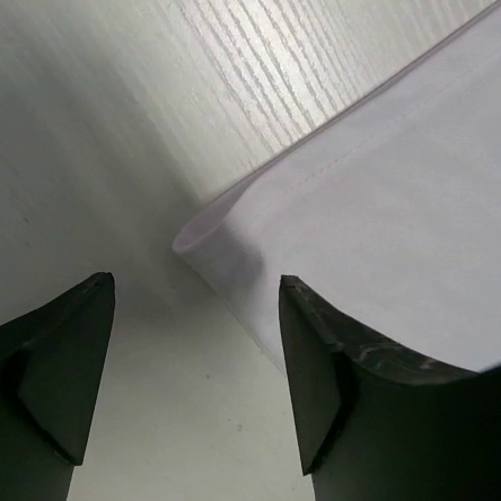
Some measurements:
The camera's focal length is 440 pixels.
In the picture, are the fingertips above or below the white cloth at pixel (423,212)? below
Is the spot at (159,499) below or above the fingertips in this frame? below
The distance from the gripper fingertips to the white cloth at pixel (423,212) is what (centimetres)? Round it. 10
